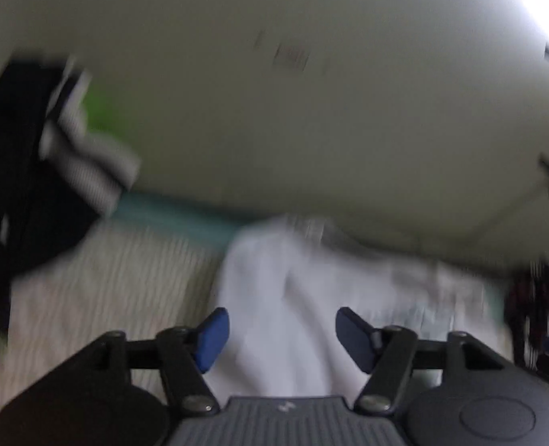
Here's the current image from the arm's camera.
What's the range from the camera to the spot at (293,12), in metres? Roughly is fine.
About 0.28 m from the camera.

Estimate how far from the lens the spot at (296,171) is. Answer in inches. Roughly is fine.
Approximately 16 in.

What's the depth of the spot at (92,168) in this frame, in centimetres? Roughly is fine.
28 cm.

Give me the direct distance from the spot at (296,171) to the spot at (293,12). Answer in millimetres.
Around 213 mm.

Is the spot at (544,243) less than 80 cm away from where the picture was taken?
yes

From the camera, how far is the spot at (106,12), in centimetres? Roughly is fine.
Close to 28 cm.

